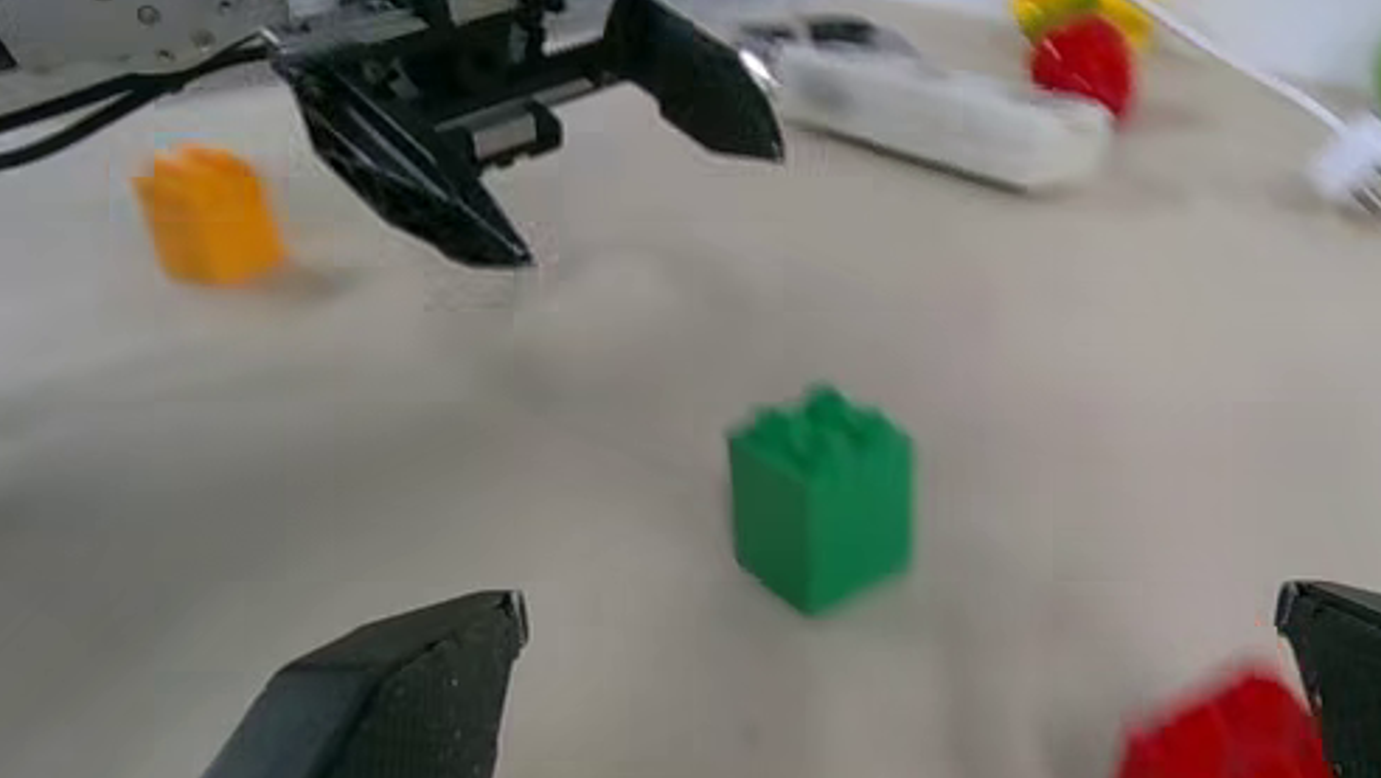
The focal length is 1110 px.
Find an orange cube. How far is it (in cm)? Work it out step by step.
Pixel: (214, 214)
Edges: (190, 148), (232, 285)
Size in pixels = sqrt((232 - 190)^2 + (285 - 148)^2) = 143 px
Physical size: about 5.2 cm
Depth = focal length * physical size / size in pixels = 1110 * 5.2 / 143 = 40.4 cm
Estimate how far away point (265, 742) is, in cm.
6.6
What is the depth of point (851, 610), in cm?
26.7
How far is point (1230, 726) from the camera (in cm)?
17.7
